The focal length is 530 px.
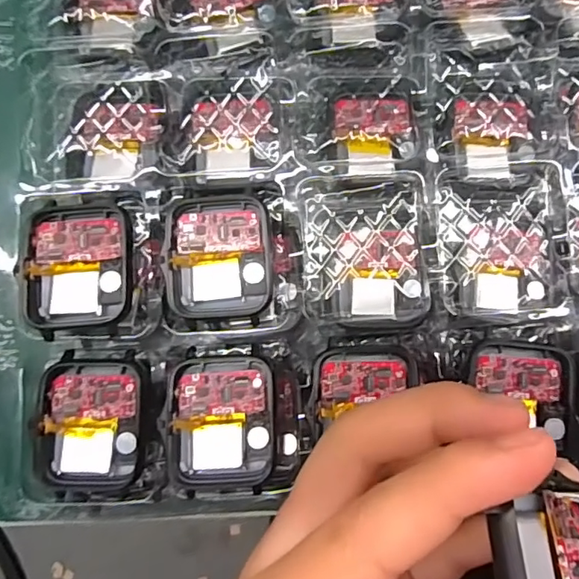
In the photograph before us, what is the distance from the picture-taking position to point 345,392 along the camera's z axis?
0.19m

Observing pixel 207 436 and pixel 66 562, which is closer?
pixel 207 436

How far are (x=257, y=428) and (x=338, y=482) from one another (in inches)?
1.85

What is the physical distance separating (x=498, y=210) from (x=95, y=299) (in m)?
0.15

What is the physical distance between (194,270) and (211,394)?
0.04 m

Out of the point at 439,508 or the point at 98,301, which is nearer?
the point at 439,508

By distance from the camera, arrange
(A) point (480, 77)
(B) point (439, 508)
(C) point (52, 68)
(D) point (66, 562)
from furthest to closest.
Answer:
1. (D) point (66, 562)
2. (C) point (52, 68)
3. (A) point (480, 77)
4. (B) point (439, 508)

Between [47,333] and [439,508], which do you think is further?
[47,333]

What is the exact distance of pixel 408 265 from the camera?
0.19 m

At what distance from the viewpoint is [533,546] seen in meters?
0.12

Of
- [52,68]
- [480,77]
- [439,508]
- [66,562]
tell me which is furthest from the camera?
[66,562]

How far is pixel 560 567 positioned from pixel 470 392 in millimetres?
44

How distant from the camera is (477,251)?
0.611ft

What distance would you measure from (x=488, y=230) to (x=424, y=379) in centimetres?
6.0

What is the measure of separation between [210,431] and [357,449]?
6.4 centimetres

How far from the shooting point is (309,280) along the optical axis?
19.5 centimetres

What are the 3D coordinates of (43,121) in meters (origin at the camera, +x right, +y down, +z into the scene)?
(-0.093, -0.065, 0.209)

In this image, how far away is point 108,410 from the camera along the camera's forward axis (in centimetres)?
19.7

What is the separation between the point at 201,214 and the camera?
0.635ft

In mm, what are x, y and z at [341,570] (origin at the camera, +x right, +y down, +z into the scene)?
(12, 59, 117)

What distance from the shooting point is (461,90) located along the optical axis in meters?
0.19

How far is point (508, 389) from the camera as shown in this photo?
0.590 feet

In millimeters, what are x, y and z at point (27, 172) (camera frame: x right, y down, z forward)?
(-95, -44, 204)
